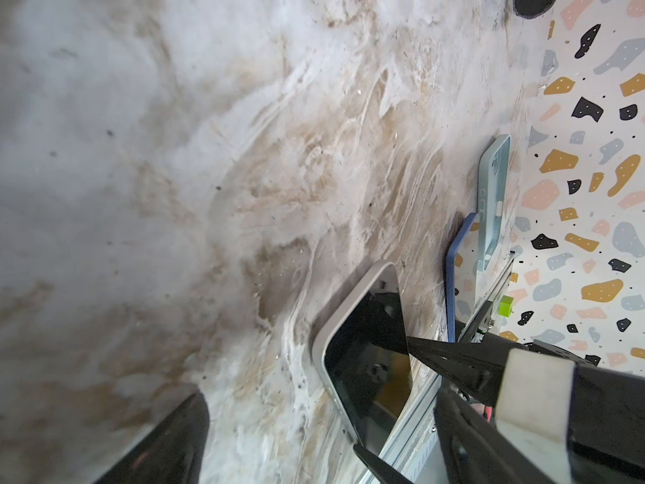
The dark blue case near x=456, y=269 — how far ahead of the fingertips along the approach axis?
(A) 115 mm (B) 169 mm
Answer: B
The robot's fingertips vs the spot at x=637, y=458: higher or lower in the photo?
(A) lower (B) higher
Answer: B
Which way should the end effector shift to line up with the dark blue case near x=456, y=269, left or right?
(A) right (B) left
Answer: A
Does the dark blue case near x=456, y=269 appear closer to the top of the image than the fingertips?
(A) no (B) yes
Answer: B
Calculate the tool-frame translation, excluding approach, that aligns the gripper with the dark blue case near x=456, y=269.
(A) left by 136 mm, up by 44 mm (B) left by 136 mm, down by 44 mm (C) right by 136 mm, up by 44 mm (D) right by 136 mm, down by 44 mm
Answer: D
